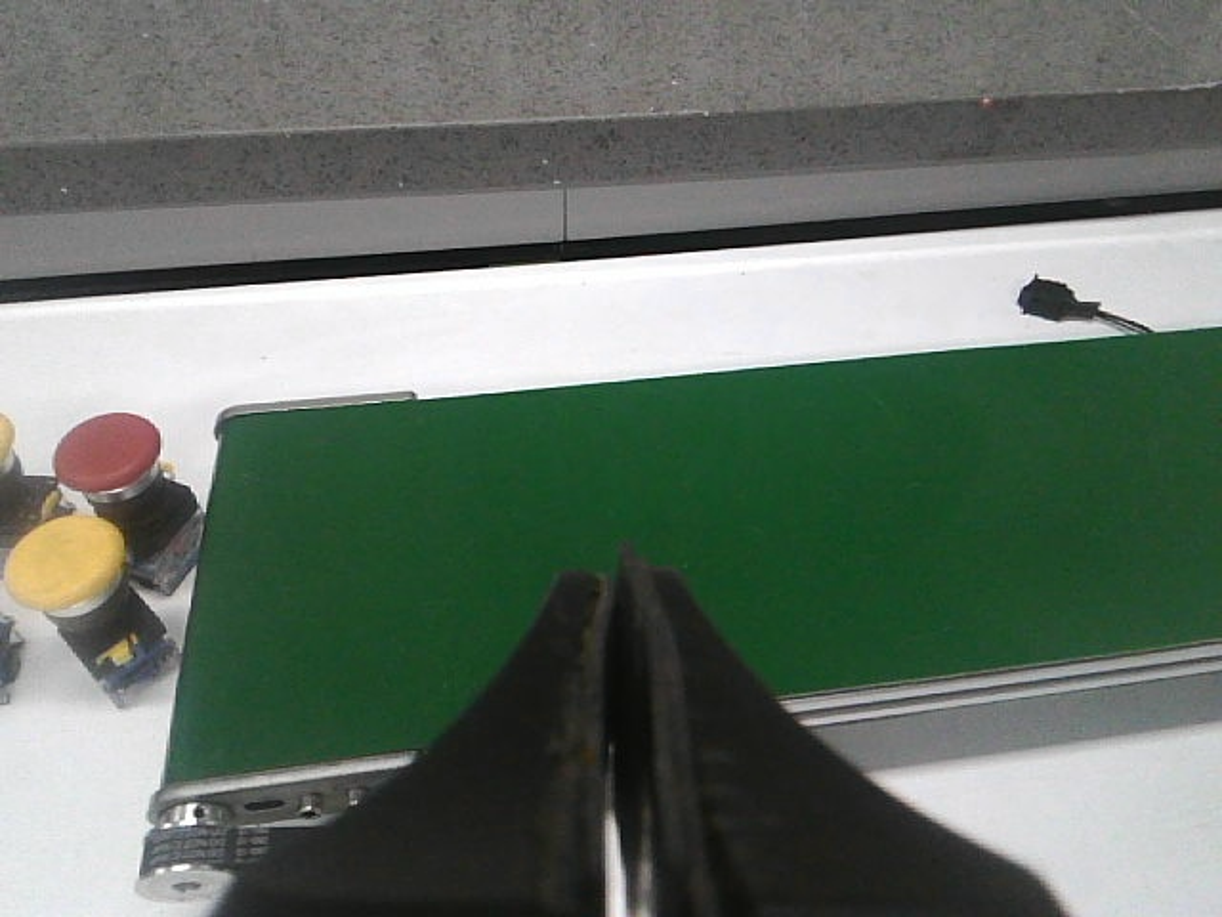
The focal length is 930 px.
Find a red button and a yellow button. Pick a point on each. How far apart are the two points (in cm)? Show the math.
Red button: at (113, 469), depth ≈ 35.3 cm
Yellow button: at (75, 583), depth ≈ 31.9 cm
Difference in the image plane ≈ 3.7 cm
Depth difference = 35.3 - 31.9 = 3.4 cm
Distance = √(difference in the image plane² + depth difference²) = √(3.7² + 3.4²) = 5.0 cm
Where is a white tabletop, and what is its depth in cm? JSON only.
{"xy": [575, 325], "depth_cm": 52.4}
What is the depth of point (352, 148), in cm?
48.4
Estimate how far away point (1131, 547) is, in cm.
34.6
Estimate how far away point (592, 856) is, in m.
0.067
